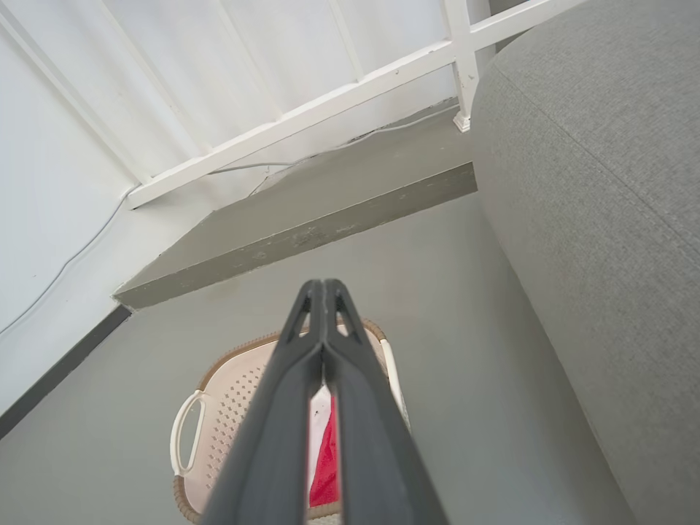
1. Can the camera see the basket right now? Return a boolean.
True
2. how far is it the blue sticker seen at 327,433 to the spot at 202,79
Blue sticker not visible
